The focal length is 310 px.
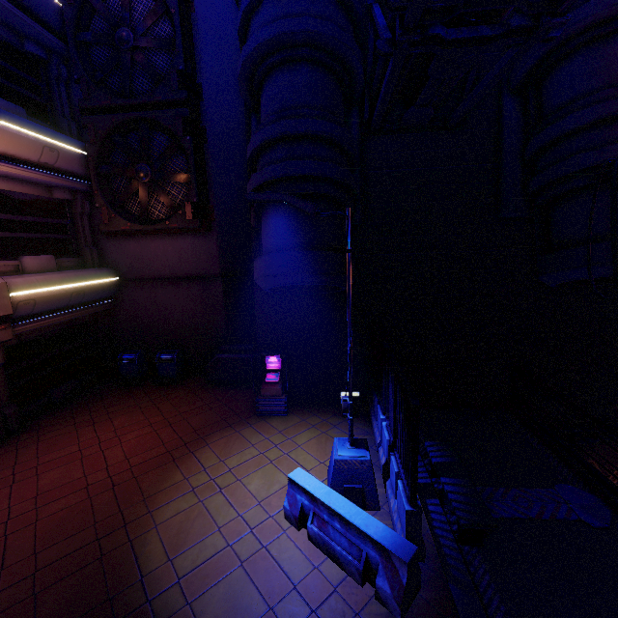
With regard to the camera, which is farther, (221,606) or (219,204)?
(219,204)

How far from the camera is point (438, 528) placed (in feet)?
18.5

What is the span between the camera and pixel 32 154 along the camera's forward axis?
9.54 meters

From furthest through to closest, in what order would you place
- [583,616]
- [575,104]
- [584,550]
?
[575,104] > [584,550] > [583,616]

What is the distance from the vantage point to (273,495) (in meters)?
6.57

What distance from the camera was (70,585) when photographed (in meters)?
4.95

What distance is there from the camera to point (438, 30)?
493 centimetres

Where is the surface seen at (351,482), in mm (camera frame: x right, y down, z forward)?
(851, 3434, 6121)

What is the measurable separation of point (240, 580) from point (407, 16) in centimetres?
901

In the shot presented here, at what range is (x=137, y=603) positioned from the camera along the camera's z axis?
15.3 ft

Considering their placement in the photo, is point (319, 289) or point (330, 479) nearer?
point (330, 479)

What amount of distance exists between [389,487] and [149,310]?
37.9ft

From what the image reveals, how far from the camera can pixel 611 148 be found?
6453mm

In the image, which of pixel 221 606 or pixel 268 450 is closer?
pixel 221 606

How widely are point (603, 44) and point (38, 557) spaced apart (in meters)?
15.3

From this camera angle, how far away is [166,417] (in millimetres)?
9852

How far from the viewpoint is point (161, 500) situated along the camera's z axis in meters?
6.56

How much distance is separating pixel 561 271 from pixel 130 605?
34.3 ft

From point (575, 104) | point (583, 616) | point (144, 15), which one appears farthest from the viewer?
point (144, 15)

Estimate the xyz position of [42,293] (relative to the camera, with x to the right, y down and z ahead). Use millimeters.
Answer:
(-8266, -495, 9602)

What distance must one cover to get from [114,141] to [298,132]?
846cm

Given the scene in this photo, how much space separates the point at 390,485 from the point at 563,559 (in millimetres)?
2877

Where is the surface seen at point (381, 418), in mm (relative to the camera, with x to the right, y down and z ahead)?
(1779, 2674, 7539)
